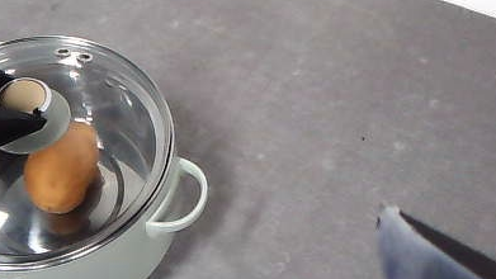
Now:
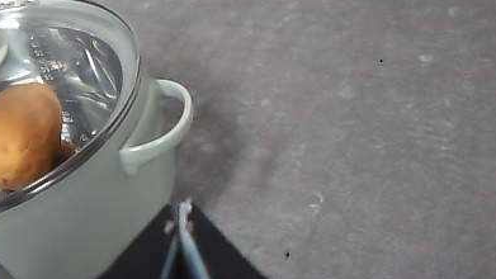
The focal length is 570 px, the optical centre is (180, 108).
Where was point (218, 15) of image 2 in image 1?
[237, 54]
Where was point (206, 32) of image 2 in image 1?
[223, 69]
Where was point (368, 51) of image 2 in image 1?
[355, 126]
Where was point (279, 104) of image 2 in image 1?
[272, 161]
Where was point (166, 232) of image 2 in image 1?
on the gripper
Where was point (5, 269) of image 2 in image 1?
out of view
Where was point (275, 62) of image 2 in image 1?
[277, 118]
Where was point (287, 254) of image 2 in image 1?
out of view
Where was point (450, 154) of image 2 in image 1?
hidden
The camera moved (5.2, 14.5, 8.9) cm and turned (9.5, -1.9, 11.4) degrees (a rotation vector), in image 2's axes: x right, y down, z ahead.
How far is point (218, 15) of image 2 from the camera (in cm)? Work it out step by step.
In image 1: (237, 54)
Lens distortion: small
Without the rotation = (237, 54) rotated by (-9.5, 1.9, -11.4) degrees = (253, 136)
Parallax in y = 136 - 15 = 121 px
Pixels from centre = 136 - 108 = 28 px
Depth = (focal length · move down - pixels from centre · move ahead) / parallax = (570 · 14.5 - 28 · 8.9) / 121 = (8265 - 249.2) / 121 = 8015.8 / 121 = 66.2 cm
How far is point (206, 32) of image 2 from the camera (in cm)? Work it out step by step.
In image 1: (223, 69)
Lens distortion: small
Without the rotation = (223, 69) rotated by (-9.5, 1.9, -11.4) degrees = (243, 153)
Parallax in y = 153 - 32 = 121 px
Pixels from centre = 153 - 108 = 45 px
Depth = (focal length · move down - pixels from centre · move ahead) / parallax = (570 · 14.5 - 45 · 8.9) / 121 = (8265 - 400.5) / 121 = 7864.5 / 121 = 65.0 cm
